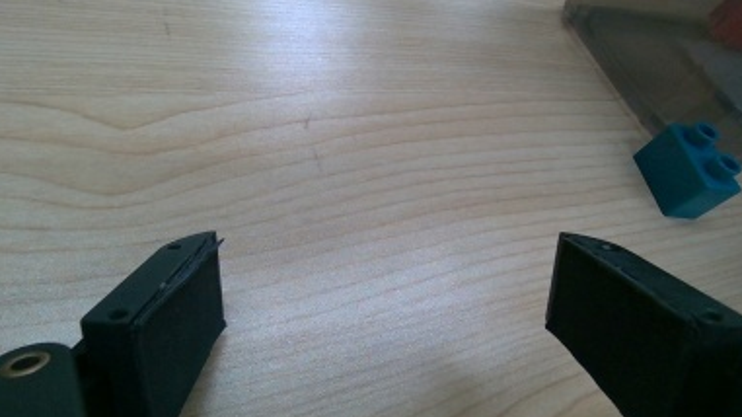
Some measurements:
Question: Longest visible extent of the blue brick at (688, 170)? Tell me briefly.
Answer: Measured end to end, the blue brick at (688, 170) is approximately 3.4 centimetres.

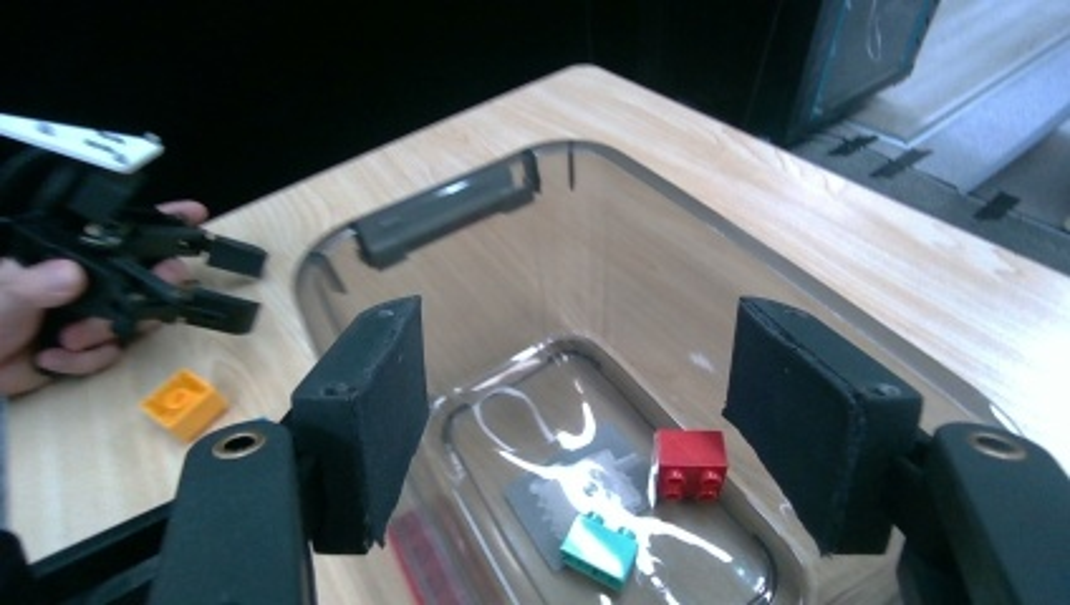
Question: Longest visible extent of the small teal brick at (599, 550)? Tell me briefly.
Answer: Measured end to end, the small teal brick at (599, 550) is approximately 3.1 centimetres.

